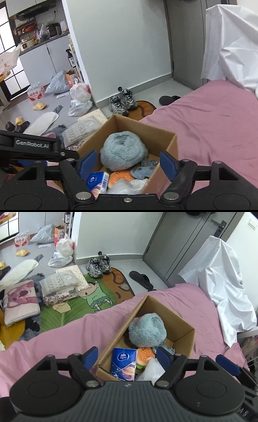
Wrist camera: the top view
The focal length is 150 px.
1. how far away is the blue Vinda tissue pack at pixel (97, 180) from the camera in this shot
I need it in cm. A rough figure will do. Write numbers in words.
twenty-six centimetres
2. how far away is the pink bed sheet at pixel (223, 129) from the camera in this shot
I need it in cm. A rough figure will do. Write numbers in words.
thirty-four centimetres
3. how far away is the orange burger toy at pixel (120, 177) from the camera in this shot
I need it in cm. A rough figure will do. Write numbers in words.
twenty-seven centimetres
4. how far away is the white plastic cover at pixel (243, 51) from the camera in this shot
I need it in cm. A rough figure will do. Write numbers in words.
forty-nine centimetres
5. how far away is the fluffy blue-grey plush at pixel (121, 153) from the camera in this shot
I need it in cm. A rough figure will do. Write numbers in words.
twenty-seven centimetres
